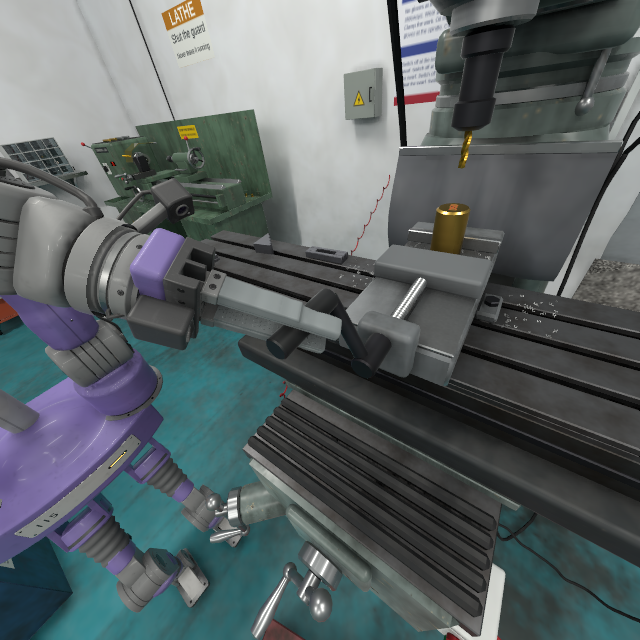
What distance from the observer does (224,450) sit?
140.5 cm

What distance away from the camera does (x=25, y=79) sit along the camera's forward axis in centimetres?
242.9

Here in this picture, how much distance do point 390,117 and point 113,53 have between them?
3037 millimetres

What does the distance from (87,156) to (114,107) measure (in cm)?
63.8

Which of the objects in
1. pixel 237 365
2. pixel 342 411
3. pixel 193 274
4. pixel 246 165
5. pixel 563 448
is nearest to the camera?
pixel 193 274

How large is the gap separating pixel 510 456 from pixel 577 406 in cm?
10.0

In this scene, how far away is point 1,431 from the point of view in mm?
636

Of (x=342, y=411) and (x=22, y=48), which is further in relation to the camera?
(x=22, y=48)

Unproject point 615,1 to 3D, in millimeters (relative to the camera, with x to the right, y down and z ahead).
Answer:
(464, -500, 419)

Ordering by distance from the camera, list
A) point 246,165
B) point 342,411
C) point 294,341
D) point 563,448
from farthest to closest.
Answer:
1. point 246,165
2. point 342,411
3. point 563,448
4. point 294,341

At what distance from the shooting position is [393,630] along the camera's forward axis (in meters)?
0.876

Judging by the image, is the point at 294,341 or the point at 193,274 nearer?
the point at 193,274

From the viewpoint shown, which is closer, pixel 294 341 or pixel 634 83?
pixel 294 341

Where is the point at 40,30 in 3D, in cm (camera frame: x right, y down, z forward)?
(-253.5, -262.6, 241.8)

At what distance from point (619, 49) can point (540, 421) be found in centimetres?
68.8

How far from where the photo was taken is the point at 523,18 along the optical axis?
0.273 metres

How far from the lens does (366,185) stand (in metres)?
1.986

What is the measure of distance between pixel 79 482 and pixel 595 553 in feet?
5.355

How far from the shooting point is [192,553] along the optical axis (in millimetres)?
1090

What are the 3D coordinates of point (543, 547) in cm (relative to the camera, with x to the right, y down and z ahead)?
(82.6, 84.1, 98.5)

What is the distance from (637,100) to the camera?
1.120m

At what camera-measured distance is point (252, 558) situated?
3.464 ft

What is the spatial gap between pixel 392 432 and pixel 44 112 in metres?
4.138
